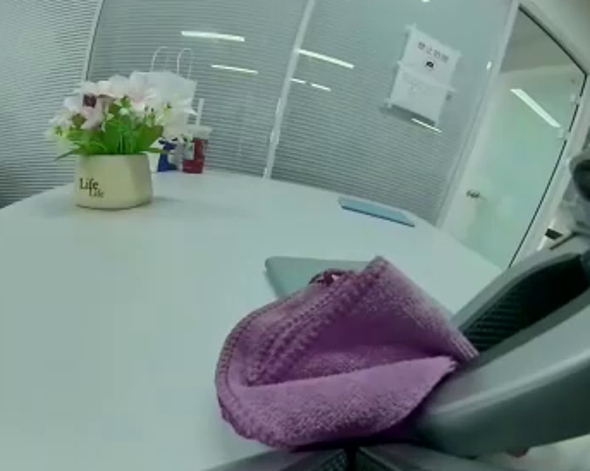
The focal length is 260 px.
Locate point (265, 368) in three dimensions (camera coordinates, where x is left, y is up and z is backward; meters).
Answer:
(0.011, -0.043, -0.078)

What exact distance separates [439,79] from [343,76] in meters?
0.565

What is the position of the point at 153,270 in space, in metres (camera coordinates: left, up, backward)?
(0.123, -0.026, -0.220)

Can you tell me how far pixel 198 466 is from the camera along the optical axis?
74 mm

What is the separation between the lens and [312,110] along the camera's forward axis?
1391 millimetres

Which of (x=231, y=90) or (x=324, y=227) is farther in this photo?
(x=231, y=90)

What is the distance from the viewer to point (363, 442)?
0.078 m

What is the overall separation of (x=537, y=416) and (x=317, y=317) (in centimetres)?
7.3

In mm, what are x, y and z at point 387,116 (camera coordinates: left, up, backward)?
(-488, 691, -1400)

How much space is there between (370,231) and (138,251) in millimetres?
397

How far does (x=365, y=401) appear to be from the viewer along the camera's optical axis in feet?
0.205

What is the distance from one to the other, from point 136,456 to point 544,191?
261.5 centimetres

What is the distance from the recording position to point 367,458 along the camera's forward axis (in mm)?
70

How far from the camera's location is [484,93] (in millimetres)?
1354

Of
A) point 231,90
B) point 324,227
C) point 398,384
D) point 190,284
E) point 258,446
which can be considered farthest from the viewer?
point 231,90

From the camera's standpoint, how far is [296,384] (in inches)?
2.81

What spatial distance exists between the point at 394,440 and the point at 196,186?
0.648 metres

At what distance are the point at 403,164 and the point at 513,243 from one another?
1225mm

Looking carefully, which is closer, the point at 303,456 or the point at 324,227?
the point at 303,456

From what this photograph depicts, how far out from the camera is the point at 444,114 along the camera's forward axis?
139.8cm

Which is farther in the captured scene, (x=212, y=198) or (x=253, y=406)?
(x=212, y=198)

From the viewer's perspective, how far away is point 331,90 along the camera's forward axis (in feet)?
4.476

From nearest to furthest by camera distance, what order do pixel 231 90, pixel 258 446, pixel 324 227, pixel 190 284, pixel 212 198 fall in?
pixel 258 446 < pixel 190 284 < pixel 324 227 < pixel 212 198 < pixel 231 90
